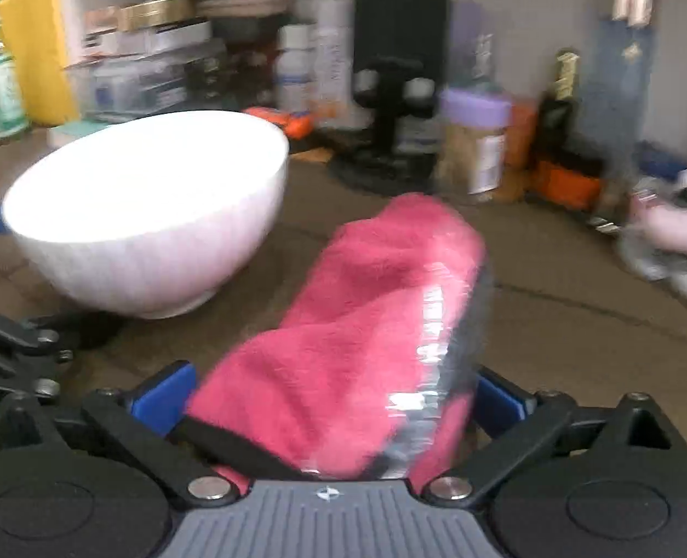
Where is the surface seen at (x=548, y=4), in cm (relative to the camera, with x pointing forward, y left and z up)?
(27.1, -18.6, 24.4)

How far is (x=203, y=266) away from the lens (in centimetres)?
14.0

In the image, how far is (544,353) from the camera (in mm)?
168

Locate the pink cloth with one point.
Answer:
(360,332)

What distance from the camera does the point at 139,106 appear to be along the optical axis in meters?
0.330

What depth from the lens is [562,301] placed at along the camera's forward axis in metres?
0.193

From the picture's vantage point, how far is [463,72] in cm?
28.2

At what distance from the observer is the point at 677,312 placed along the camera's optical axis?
0.185 m

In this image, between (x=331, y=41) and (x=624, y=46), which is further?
(x=331, y=41)

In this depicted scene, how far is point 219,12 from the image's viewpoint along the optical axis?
0.341m

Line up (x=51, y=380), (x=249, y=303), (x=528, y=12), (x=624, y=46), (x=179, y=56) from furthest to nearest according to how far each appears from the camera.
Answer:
(x=179, y=56), (x=528, y=12), (x=624, y=46), (x=249, y=303), (x=51, y=380)

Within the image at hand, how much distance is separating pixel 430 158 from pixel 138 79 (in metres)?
0.273

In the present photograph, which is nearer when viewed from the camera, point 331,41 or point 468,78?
point 468,78

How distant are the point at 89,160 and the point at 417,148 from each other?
0.720ft

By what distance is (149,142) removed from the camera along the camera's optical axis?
0.199 meters

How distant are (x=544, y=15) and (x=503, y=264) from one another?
0.255 meters

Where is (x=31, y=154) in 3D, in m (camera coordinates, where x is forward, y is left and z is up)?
(0.344, 0.347, 0.139)

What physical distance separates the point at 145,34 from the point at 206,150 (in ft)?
0.725
